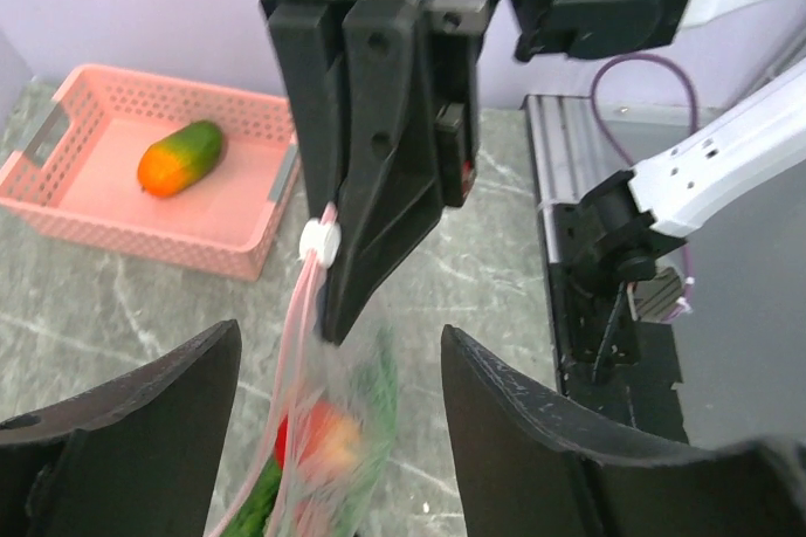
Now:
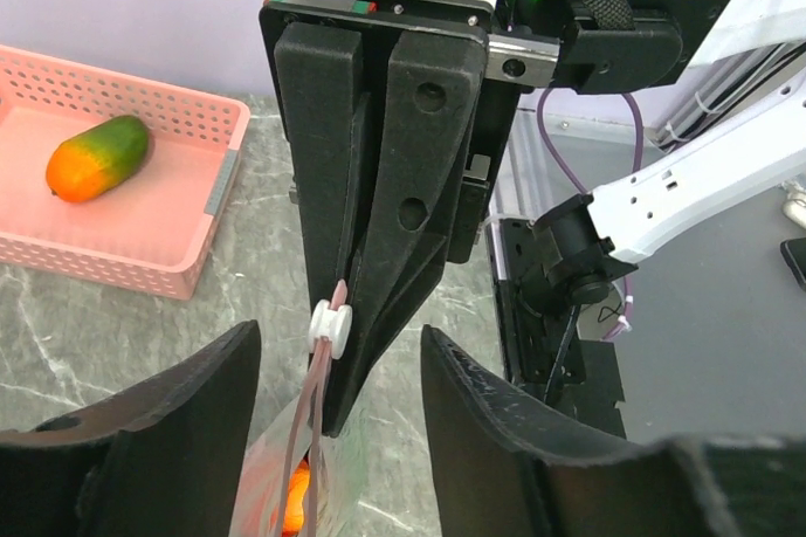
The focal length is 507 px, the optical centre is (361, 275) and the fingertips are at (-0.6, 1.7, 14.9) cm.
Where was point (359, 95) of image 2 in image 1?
[334, 55]
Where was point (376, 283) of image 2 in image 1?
[357, 208]
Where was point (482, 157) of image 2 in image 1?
[455, 105]
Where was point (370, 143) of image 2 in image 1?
[345, 95]
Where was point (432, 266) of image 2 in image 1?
[425, 205]
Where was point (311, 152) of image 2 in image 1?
[302, 106]
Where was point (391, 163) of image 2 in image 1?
[359, 107]
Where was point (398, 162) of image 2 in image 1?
[364, 105]
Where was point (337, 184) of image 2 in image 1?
[322, 128]
